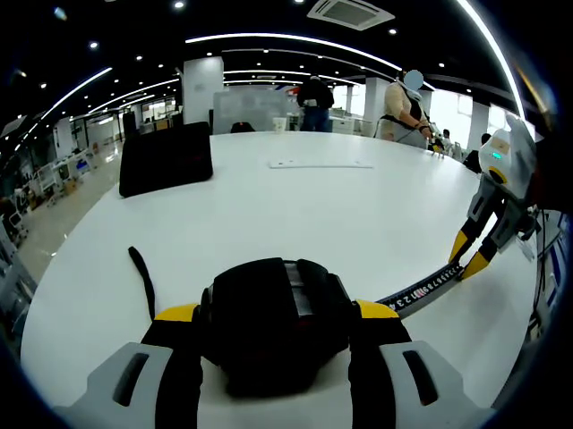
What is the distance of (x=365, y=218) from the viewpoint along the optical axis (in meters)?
0.28

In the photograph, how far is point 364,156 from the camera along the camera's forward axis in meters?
0.60

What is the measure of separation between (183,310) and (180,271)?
10.7 cm

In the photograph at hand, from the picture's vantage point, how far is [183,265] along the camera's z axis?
0.608 feet

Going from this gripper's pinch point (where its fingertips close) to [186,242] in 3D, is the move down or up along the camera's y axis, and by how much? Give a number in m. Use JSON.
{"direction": "up", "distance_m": 0.027}

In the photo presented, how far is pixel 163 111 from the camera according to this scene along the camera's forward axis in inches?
161.16

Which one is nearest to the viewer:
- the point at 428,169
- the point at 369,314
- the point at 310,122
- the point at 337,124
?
the point at 369,314

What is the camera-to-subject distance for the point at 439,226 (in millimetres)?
260

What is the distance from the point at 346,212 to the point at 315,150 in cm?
39.2

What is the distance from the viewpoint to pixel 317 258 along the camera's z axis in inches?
8.08

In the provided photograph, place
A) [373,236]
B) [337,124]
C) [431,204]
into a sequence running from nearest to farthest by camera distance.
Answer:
[373,236], [431,204], [337,124]

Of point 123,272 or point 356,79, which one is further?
point 356,79

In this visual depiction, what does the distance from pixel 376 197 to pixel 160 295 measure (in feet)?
1.24

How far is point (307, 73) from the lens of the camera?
184.74 inches

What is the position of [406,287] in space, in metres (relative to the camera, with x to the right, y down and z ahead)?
(0.135, 0.076, 0.165)

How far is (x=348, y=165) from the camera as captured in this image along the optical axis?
1.607 ft

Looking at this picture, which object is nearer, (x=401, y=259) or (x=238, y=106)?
(x=401, y=259)

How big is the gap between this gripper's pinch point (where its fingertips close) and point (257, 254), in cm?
9.9

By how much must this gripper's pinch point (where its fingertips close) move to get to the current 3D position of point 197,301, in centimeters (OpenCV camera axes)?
(-8.1, 1.9, 3.5)

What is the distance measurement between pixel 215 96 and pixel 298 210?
1028 mm

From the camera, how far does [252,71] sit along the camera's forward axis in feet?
15.19

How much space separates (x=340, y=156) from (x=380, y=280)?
1.558ft

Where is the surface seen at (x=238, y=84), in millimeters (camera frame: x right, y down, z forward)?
(-1411, -4321, 4966)

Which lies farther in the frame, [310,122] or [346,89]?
[346,89]

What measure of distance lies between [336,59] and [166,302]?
5.59 meters

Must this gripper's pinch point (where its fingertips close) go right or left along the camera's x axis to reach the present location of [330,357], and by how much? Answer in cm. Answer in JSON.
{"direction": "right", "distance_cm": 3.3}

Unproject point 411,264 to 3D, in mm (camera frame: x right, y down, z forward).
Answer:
(161, 58, 193)
